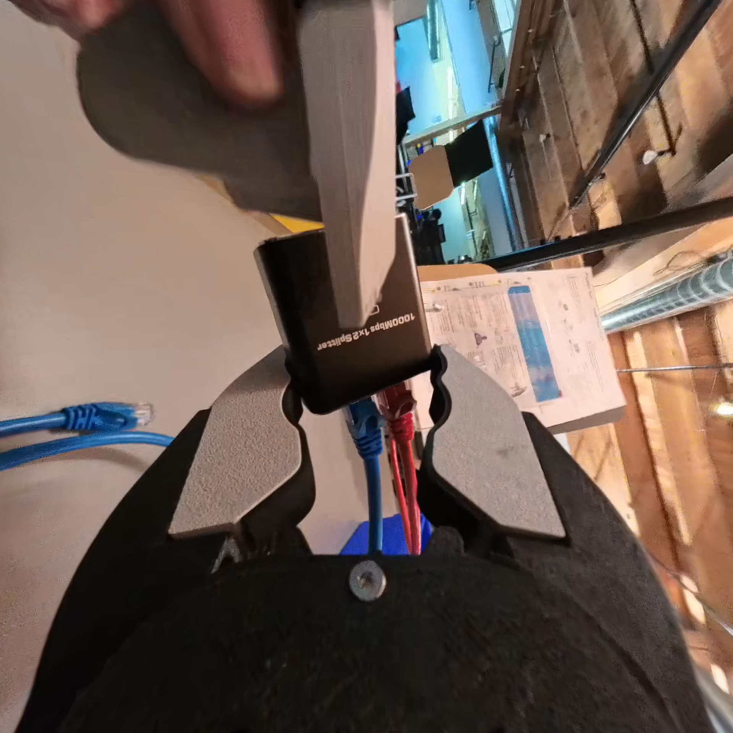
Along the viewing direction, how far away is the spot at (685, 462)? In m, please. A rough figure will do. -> 3.50 m
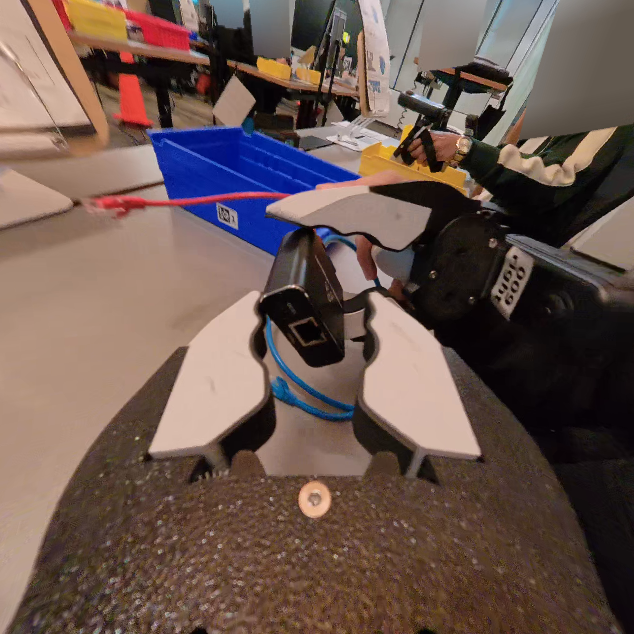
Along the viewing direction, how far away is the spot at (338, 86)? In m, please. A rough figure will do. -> 3.68 m
